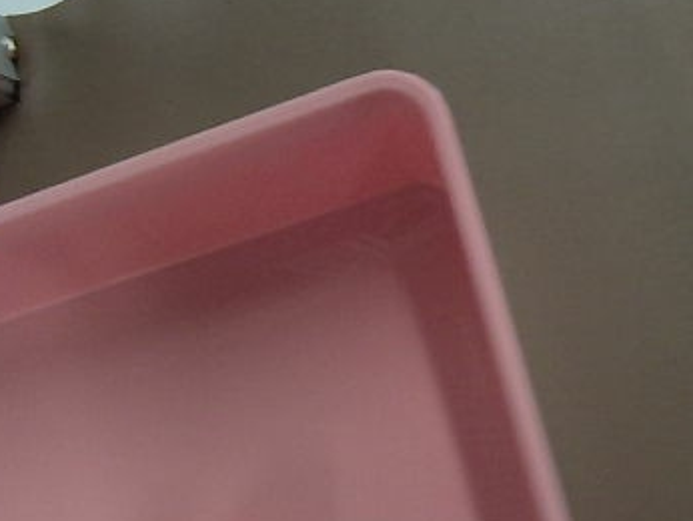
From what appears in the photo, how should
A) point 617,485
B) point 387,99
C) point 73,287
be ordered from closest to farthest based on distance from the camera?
point 387,99 → point 617,485 → point 73,287

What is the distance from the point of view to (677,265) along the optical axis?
0.287 meters

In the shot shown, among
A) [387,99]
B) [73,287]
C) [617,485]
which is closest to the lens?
[387,99]

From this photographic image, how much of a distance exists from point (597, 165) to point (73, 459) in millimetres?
204

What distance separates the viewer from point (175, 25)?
0.325 m

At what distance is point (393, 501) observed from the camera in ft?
0.990

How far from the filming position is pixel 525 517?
29.3cm

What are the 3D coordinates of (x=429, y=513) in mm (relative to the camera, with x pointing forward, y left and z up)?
(299, -26, -80)

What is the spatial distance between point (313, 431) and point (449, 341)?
0.178 feet

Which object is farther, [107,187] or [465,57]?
[465,57]

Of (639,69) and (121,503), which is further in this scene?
(121,503)

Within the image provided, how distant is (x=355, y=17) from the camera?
0.312 metres

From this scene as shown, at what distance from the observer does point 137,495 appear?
0.320 metres

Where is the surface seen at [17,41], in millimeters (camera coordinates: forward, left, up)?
(332, 120, 80)

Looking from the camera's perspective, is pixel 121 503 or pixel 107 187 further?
pixel 121 503

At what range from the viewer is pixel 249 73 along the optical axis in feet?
1.047

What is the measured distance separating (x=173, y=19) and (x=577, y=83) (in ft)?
0.466

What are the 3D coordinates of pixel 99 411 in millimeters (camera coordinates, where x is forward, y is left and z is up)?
(325, 86, -53)

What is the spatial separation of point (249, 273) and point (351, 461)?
0.071 metres

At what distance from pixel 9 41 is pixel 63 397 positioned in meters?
0.128

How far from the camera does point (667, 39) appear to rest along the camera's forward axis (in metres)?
0.290

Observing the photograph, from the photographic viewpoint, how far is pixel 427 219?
0.992 ft

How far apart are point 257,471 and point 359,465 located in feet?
0.114
